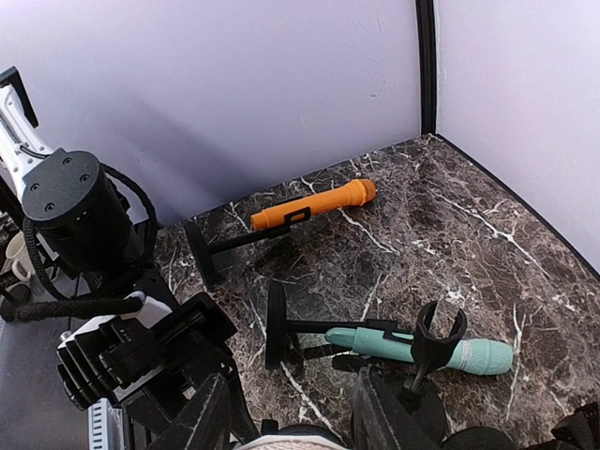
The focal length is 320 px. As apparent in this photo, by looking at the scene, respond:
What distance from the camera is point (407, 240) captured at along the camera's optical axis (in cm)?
50.6

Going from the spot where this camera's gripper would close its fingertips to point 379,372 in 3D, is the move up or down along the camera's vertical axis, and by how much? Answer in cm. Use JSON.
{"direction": "down", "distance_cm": 13.2}

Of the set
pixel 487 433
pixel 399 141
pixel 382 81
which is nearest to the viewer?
pixel 487 433

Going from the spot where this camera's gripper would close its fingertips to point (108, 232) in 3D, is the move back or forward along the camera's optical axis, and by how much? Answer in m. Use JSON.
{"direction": "forward", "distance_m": 0.081}

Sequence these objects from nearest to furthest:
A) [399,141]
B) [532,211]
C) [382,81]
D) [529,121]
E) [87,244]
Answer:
[87,244], [529,121], [532,211], [382,81], [399,141]

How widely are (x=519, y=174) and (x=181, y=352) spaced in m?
0.640

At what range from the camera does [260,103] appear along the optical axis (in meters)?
0.616

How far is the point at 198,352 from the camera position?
172 millimetres

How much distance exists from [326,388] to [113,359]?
1.084 feet

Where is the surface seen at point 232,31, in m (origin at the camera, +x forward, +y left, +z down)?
(0.508, 0.108, -0.355)

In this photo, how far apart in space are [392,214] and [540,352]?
342 mm

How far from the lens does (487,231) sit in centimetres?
47.8

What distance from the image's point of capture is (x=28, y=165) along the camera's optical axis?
0.747 ft

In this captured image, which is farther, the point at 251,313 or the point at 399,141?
the point at 399,141

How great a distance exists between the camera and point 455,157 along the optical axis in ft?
2.080

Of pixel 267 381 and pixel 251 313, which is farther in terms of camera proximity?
pixel 251 313

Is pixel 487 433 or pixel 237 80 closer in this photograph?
pixel 487 433

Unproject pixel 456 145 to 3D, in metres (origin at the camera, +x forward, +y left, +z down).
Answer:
(0.693, -0.400, -0.194)

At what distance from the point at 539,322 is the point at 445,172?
0.363 meters

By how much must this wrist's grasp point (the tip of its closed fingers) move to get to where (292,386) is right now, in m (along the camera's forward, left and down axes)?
(-0.012, 0.000, -0.007)

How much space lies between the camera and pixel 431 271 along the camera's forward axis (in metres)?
0.454

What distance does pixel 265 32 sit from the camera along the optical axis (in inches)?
20.74

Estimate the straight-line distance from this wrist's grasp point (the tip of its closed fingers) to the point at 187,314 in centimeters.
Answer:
10.8

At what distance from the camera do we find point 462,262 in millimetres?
448

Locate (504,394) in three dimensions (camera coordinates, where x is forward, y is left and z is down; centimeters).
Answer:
(29.7, -26.3, 20.7)

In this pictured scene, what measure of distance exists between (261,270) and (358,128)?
413 millimetres

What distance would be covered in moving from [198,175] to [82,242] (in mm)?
533
